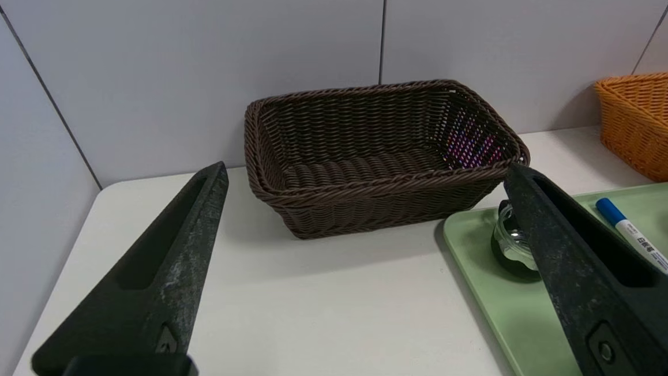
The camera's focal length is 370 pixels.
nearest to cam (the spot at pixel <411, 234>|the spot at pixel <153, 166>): spot at pixel <411, 234>
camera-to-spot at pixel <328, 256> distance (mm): 412
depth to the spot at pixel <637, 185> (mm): 497
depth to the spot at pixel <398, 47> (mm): 472
